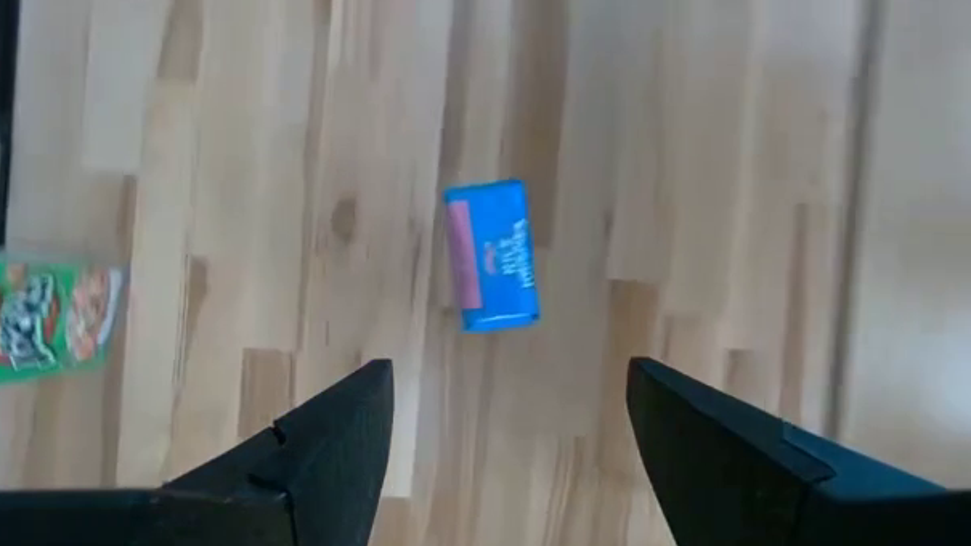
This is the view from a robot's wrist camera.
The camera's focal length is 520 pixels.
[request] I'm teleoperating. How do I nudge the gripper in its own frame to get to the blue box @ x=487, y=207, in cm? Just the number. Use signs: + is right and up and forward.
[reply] [-0.1, +0.3, +16.0]
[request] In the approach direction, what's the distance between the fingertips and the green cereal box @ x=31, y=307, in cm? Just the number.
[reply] 19.2
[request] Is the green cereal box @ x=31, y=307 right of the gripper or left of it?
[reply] left
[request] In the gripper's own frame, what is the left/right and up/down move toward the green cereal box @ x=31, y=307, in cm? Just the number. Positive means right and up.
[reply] [-27.6, -6.4]
